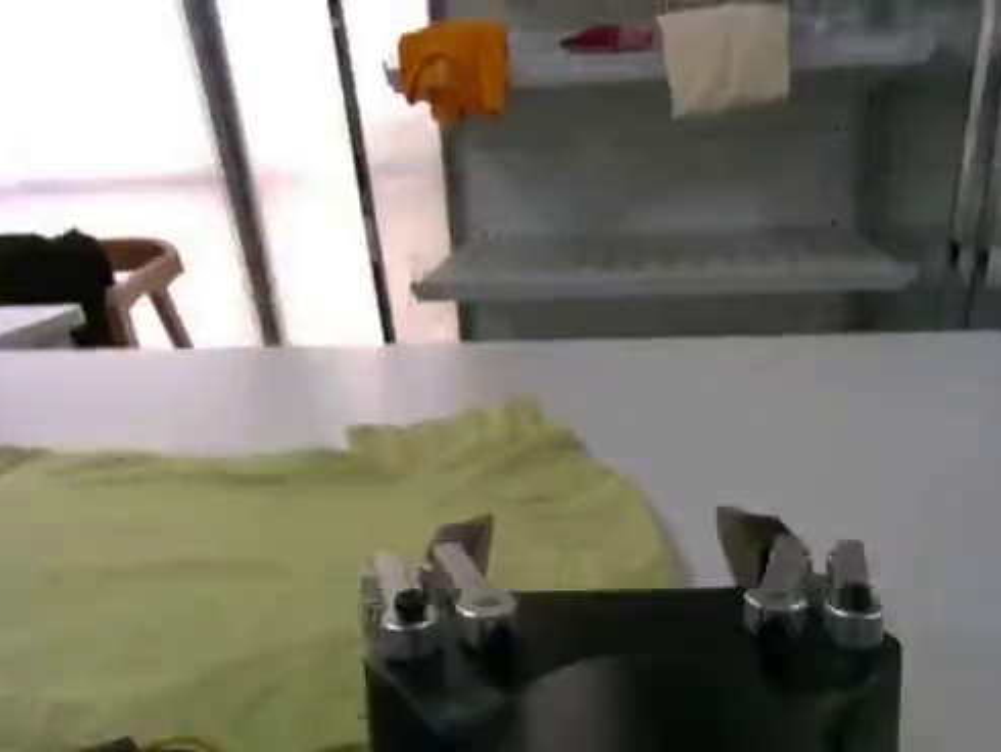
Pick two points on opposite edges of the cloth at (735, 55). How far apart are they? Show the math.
Actual size: about 19.7 cm
Endpoints: (664, 65), (787, 49)
Size in pixels = sqrt((787 - 664)^2 + (65 - 49)^2) = 124 px
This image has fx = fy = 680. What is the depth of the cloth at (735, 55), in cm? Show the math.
Depth = focal length * actual size / size in pixels = 680 * 19.7 / 124 = 108.0 cm
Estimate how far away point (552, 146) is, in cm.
151.0
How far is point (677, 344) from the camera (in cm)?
67.9
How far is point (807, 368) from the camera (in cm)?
60.1
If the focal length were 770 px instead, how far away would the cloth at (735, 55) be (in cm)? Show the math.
Depth = focal length * actual size / size in pixels = 770 * 19.7 / 124 = 122.3 cm
